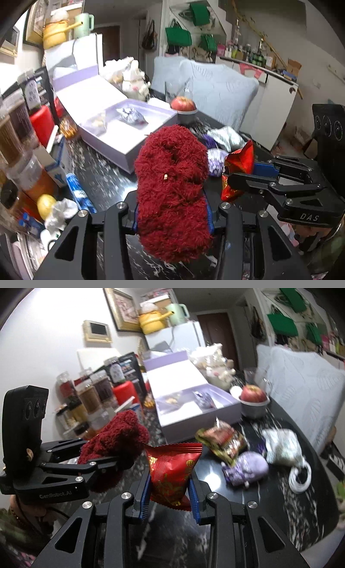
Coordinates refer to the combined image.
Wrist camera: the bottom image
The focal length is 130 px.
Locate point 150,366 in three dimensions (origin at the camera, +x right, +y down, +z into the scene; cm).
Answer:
(-9.5, -34.0, 59.0)

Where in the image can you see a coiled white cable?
(301, 477)

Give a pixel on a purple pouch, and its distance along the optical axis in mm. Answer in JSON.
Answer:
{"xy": [248, 469], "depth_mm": 180}

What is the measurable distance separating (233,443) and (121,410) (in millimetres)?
337

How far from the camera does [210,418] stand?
319 mm

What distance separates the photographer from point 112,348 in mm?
678

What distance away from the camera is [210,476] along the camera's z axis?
23.0 centimetres

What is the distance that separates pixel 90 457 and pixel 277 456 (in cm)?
27.4

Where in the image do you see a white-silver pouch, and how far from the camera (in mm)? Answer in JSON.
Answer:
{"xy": [282, 445], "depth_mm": 174}

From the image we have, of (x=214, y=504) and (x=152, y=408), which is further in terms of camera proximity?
(x=152, y=408)

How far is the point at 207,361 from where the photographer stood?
479 millimetres

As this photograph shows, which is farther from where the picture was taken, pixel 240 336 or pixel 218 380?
pixel 240 336

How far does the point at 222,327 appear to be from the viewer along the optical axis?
259.0 cm

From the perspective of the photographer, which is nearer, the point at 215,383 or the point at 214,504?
the point at 214,504

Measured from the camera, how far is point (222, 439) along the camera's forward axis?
0.824 ft

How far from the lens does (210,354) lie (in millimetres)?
424

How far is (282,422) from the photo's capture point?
0.896ft

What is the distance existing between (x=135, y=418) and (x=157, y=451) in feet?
0.186

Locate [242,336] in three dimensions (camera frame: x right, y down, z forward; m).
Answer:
(1.864, -2.526, 2.327)

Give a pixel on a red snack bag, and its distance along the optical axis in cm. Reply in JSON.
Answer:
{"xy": [172, 473], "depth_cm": 9.8}

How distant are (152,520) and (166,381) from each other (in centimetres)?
50.2

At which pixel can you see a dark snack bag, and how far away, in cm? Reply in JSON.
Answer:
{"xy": [224, 441], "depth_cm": 25.0}
